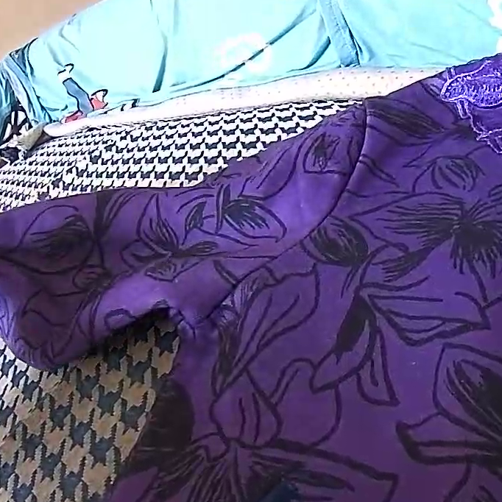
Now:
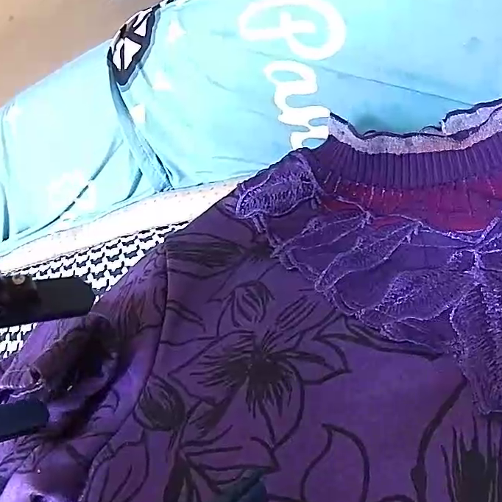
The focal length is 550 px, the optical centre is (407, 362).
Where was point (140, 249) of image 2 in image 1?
[319, 114]
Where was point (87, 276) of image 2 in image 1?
[254, 130]
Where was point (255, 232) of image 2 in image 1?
[457, 117]
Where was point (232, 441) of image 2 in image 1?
[429, 292]
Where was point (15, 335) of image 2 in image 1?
[162, 174]
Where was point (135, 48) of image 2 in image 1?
out of view
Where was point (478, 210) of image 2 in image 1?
out of view
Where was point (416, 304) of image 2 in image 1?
out of view
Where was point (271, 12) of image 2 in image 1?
out of view
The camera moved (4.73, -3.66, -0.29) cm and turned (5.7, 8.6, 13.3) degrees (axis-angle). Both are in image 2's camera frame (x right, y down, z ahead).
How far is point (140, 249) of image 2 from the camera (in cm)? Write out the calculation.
Same point in image 1: (319, 114)
Lens distortion: too large to triangulate
Estimated depth: about 40.2 cm
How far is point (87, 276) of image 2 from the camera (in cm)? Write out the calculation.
Same point in image 1: (254, 130)
Lens distortion: too large to triangulate
Estimated depth: about 40.3 cm
